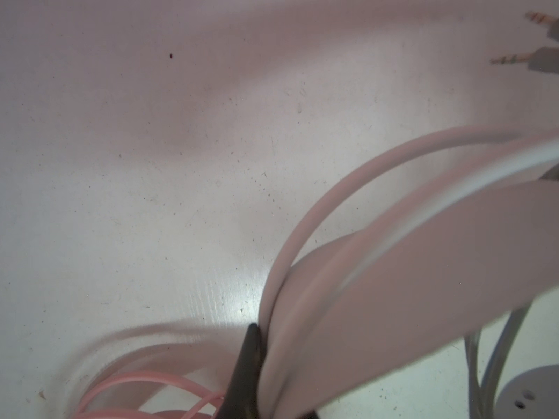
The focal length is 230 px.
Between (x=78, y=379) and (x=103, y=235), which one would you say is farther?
(x=78, y=379)

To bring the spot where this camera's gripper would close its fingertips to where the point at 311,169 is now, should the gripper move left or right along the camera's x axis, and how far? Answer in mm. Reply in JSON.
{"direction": "right", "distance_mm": 29}

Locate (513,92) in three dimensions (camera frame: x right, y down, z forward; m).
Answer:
(0.159, -0.075, 0.171)

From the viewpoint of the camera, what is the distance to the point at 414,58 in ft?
0.517

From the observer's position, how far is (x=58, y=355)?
0.173 meters

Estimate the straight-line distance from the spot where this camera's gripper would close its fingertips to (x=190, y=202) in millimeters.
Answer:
101

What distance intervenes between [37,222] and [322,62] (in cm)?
21.6

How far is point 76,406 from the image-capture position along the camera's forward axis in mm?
185

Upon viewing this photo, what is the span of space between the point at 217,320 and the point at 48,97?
18.1 cm

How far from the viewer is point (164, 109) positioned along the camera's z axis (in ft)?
0.476

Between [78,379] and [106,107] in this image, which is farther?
[78,379]

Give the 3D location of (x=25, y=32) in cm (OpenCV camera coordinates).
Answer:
(-15.0, -9.8, 12.6)

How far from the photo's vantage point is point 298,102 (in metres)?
0.154

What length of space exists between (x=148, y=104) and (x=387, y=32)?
15.8 cm

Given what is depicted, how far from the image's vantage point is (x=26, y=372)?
0.173m

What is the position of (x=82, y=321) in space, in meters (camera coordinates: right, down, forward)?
(-0.150, 0.080, 0.169)

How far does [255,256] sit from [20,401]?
22.3cm

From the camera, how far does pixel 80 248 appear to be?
0.516 ft

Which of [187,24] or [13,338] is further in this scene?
[13,338]

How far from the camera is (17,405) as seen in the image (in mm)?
178

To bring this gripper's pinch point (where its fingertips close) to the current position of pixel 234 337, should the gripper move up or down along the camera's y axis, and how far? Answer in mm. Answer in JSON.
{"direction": "down", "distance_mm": 47}

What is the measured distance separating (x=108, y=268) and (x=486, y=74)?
0.291 meters

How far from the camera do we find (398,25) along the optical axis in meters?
0.152

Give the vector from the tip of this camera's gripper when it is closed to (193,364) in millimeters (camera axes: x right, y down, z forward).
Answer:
(-64, 69, 94)

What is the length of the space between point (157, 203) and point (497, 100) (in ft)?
0.799
